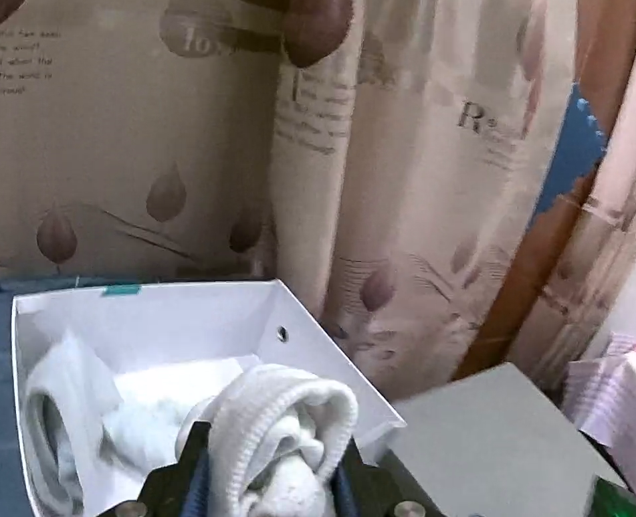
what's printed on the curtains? they have leaf or bud shapes on thin stems, along with bits of printed lettering.
How far does the surface at <373, 407> lie from the point of view of this shot? 0.366 meters
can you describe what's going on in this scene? a gripper is holding a rolled-up piece of light fabric over an open container that already has more fabric in it. patterned curtains hang behind it, and there's a plain pale surface off to the right.
i need the depth for the surface at <136, 273> 0.582 meters
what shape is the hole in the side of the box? it's a small round hole.
As seen in the photo, which lies farther from the camera: the surface at <572, 136> or the open white shoebox near <142, 322>? the surface at <572, 136>
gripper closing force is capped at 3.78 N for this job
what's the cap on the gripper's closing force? 3.78 N
